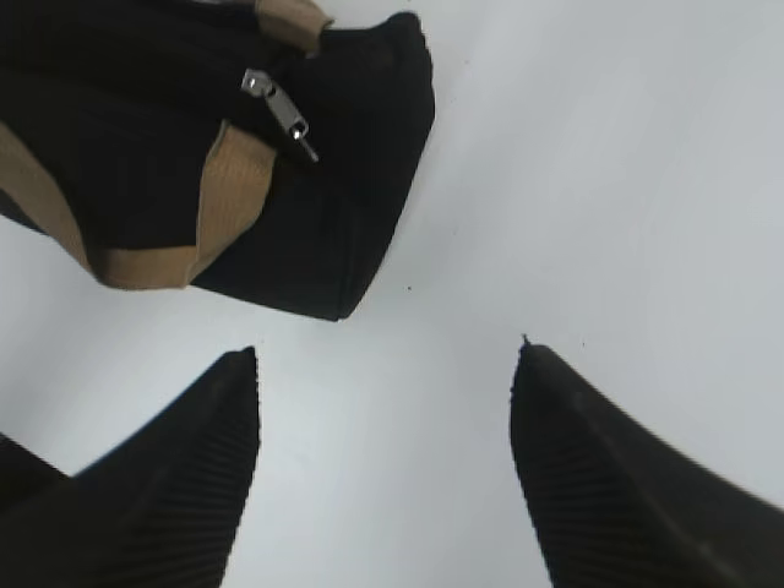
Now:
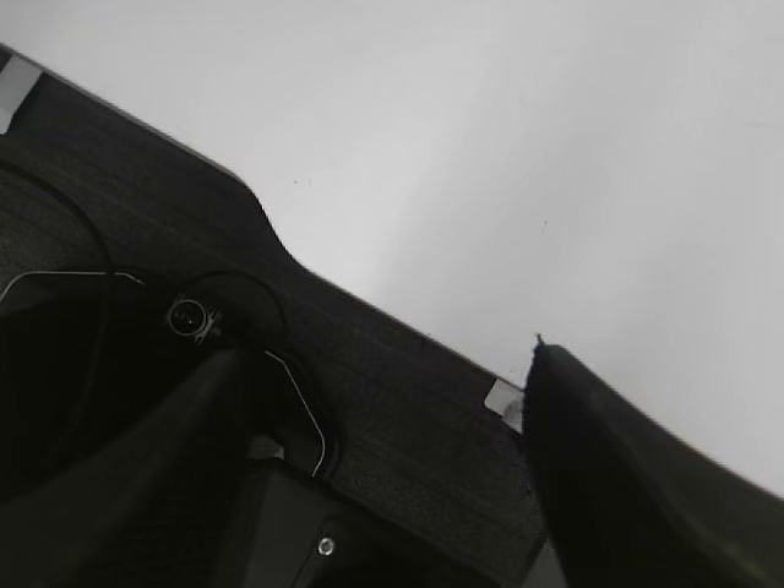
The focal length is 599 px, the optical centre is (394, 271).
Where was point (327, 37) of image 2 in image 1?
[281, 445]
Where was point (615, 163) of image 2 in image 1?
[493, 566]
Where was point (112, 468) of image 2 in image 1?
on the gripper
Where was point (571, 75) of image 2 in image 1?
[468, 491]
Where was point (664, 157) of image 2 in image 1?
[529, 564]
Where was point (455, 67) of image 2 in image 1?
[379, 478]
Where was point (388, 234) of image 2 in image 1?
out of view
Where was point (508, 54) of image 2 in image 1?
[422, 470]
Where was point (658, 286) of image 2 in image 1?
out of view
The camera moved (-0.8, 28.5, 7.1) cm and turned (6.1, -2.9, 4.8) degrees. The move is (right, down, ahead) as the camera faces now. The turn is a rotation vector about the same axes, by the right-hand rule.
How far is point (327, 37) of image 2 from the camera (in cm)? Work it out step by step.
Match in image 1: (281, 445)
Lens distortion: small
With the camera's turn undone = (281, 445) rotated by (-6.1, 2.9, -4.8) degrees = (326, 523)
Disparity in y = 523 − 37 = 486 px
Pixels from centre = 523 − 271 = 252 px
Depth = (focal length × move down − pixels from centre × move ahead) / disparity = (599 × 28.5 − 252 × 7.1) / 486 = (17071.5 − 1789.2) / 486 = 15282.3 / 486 = 31.4 cm
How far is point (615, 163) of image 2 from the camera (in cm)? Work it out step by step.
Match in image 1: (493, 566)
Lens distortion: small
With the camera's turn undone = (493, 566) rotated by (-6.1, 2.9, -4.8) degrees = (561, 642)
Disparity in y = 642 − 163 = 479 px
Pixels from centre = 642 − 271 = 371 px
Depth = (focal length × move down − pixels from centre × move ahead) / disparity = (599 × 28.5 − 371 × 7.1) / 479 = (17071.5 − 2634.1) / 479 = 14437.4 / 479 = 30.1 cm
